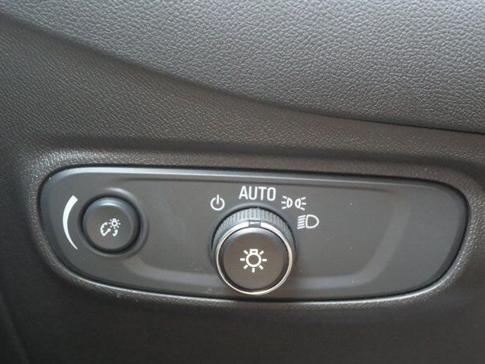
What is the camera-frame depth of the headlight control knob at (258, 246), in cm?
31.9
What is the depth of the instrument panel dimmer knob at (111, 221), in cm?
32.3
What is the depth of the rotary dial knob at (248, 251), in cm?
31.9
